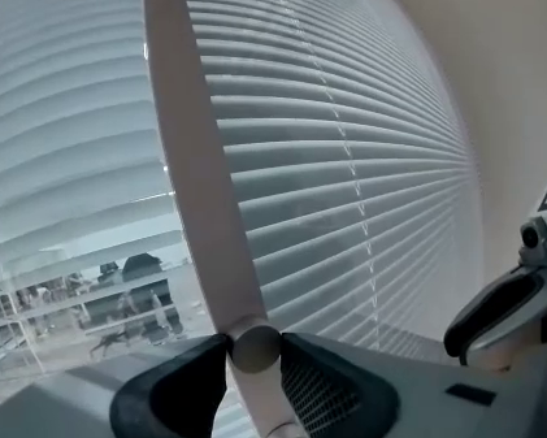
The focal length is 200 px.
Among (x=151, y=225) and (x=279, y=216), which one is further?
(x=279, y=216)

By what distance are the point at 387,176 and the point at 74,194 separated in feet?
1.11

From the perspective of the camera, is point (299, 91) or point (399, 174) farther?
point (399, 174)

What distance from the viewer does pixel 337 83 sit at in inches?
9.06

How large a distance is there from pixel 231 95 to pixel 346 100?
0.522ft

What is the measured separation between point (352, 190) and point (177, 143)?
0.18 metres

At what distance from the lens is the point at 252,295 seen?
0.344ft

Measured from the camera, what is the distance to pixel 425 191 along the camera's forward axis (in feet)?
1.11

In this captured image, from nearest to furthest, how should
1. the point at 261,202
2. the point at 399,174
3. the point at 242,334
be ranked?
the point at 242,334 < the point at 261,202 < the point at 399,174

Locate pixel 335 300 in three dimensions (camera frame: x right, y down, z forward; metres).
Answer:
(0.066, 0.084, 0.190)

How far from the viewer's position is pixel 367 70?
0.921ft

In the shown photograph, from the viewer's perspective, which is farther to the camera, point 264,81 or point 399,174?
point 399,174

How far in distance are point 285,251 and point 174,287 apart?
0.301ft

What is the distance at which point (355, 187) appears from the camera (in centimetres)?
22.1

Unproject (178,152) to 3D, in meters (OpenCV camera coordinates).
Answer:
(-0.051, -0.038, 0.099)

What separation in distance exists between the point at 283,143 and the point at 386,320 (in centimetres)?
26.6

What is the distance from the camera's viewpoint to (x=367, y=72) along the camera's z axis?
0.918ft

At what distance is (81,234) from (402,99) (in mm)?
521

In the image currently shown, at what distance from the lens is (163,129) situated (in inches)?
3.84

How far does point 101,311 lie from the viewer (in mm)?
91

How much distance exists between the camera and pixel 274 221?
0.531 ft

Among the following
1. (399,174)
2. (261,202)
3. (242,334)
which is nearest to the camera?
(242,334)

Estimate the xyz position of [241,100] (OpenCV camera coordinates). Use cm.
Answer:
(-2.6, -10.4, 15.9)
